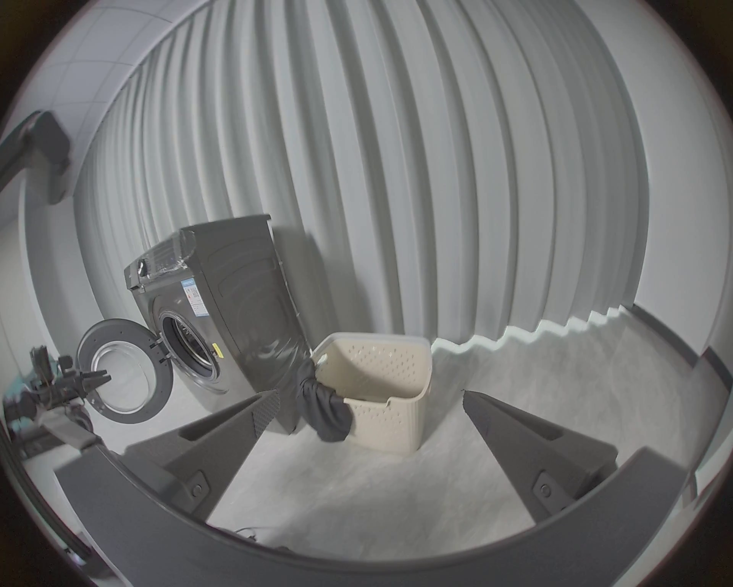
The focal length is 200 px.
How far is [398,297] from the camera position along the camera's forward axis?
3.205 ft

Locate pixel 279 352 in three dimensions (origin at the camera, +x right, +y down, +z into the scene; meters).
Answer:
(-0.344, 0.231, 0.721)

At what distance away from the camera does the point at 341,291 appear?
0.970m

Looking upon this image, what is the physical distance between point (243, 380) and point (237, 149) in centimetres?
104.6

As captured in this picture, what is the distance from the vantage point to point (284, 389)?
710mm

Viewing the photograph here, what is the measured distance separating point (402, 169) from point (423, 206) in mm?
173

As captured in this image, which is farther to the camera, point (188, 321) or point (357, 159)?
point (357, 159)

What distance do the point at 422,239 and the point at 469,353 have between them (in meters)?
0.645

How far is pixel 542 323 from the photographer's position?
3.043ft

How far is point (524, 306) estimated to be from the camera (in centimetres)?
88.1

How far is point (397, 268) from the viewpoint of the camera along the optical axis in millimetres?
922

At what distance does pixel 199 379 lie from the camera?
2.136 feet

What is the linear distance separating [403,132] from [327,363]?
3.045 ft

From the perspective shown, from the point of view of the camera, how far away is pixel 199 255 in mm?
421

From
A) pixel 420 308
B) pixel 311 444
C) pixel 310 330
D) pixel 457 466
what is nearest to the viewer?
pixel 457 466

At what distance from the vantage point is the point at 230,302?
1.710 ft

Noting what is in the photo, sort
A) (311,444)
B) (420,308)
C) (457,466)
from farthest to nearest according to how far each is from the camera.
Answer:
(420,308) → (311,444) → (457,466)

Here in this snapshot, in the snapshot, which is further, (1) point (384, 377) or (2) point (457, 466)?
(1) point (384, 377)

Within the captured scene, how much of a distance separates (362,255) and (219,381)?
807 millimetres

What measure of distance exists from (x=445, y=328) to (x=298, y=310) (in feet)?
2.572

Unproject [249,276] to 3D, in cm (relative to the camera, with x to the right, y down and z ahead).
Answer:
(-39.9, -5.8, 61.5)

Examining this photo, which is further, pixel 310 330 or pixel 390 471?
pixel 310 330

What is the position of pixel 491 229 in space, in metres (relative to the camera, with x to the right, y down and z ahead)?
(0.548, -0.283, 0.768)
